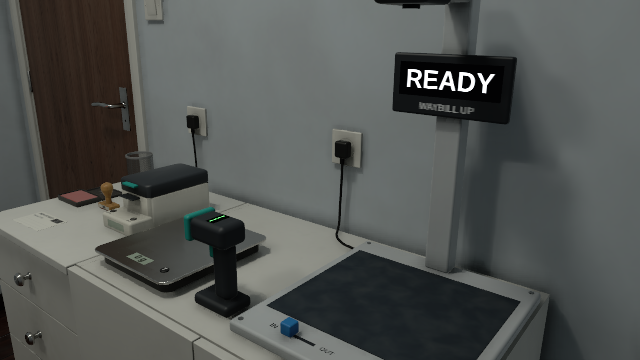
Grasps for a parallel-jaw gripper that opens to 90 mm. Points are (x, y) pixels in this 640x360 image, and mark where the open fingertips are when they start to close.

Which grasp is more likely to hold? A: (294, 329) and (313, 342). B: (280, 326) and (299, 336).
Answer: B

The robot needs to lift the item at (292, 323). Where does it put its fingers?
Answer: [[275, 335], [303, 327]]

